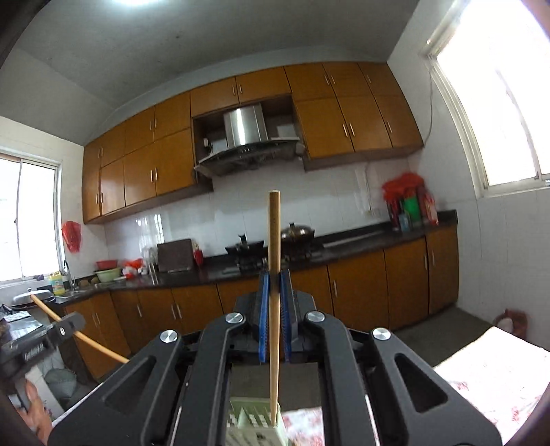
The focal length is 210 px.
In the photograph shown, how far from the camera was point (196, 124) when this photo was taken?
169.1cm

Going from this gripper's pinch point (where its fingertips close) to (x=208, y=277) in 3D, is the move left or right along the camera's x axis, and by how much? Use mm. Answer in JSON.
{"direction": "left", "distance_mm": 484}

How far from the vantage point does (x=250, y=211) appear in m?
1.967

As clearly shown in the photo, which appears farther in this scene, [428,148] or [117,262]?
[117,262]

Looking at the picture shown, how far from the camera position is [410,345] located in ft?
3.578

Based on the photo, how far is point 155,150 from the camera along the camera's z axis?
1.650 meters

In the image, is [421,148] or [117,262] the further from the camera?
[117,262]

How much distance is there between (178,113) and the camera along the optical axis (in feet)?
5.388

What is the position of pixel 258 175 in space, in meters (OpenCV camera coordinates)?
(-0.153, -0.446, 1.973)

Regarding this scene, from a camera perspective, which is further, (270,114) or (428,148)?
(270,114)

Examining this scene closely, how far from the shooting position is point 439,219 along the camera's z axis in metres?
1.413

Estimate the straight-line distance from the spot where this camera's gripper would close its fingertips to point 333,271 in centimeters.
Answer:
130.1

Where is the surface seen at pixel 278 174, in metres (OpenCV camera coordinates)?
(0.035, -0.459, 1.960)

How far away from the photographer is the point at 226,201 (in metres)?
1.987

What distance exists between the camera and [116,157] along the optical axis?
5.540ft

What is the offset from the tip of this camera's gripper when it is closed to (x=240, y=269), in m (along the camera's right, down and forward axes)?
(-0.244, 0.302, 1.366)

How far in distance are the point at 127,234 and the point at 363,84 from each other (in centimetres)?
299.5

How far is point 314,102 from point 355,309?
1655 mm

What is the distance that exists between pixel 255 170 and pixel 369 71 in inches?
60.80

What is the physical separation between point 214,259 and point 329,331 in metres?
1.994

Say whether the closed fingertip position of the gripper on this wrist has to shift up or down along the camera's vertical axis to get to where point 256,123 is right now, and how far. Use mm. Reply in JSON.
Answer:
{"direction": "up", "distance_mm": 881}

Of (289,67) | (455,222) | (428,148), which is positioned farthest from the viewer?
(289,67)

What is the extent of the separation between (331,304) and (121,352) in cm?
194.0

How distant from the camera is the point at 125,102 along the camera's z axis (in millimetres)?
1698

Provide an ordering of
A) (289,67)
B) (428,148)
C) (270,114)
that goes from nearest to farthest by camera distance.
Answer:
1. (428,148)
2. (289,67)
3. (270,114)

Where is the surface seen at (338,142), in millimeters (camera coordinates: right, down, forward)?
(510, -637, 1549)

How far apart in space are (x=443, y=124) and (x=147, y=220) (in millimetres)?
2998
